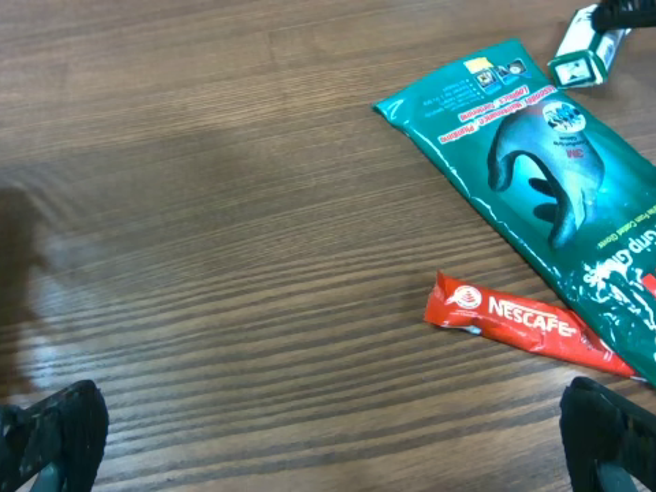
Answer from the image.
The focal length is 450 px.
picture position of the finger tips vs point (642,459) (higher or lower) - higher
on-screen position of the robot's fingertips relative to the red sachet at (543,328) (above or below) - below
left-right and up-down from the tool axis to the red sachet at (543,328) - right 115 mm, down 76 mm
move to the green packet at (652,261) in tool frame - right 189 mm, down 51 mm, forward 162 mm
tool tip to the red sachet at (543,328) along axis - 129 mm
